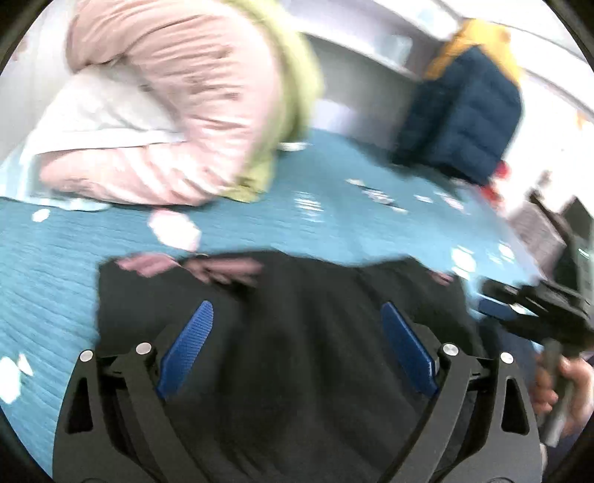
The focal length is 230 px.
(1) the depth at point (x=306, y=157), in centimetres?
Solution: That's 66.4 cm.
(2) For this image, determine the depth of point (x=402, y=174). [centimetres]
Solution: Its depth is about 84.5 cm.
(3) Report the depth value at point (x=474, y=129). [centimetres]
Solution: Its depth is about 62.7 cm.
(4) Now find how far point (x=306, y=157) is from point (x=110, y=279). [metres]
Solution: ~0.615 m
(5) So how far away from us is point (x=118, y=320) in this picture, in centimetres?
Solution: The depth is 14.6 cm.
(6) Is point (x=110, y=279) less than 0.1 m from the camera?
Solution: no
